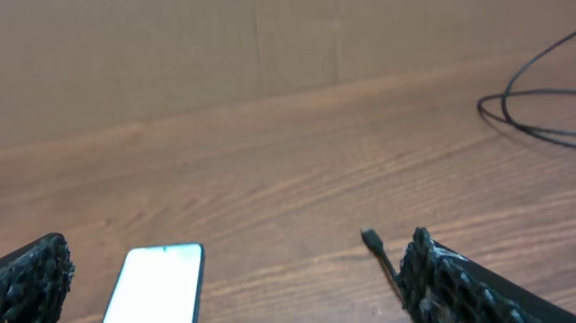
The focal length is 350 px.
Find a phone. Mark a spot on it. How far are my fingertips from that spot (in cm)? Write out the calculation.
Where the fingertips would meet: pixel (238, 253), depth ≈ 9.5 cm
Phone: pixel (156, 296), depth ≈ 29.1 cm
Ahead = object depth - fingertip depth = 29.1 - 9.5 = 19.6 cm
Right of the fingertips ≈ -7.0 cm
Down from the fingertips ≈ 10.5 cm
Total distance = √(ahead² + right² + down²) = √(19.6² + (-7.0)² + 10.5²) = 23.3 cm
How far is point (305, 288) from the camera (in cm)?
29.1
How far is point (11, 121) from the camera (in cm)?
56.7
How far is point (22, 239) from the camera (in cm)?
38.2
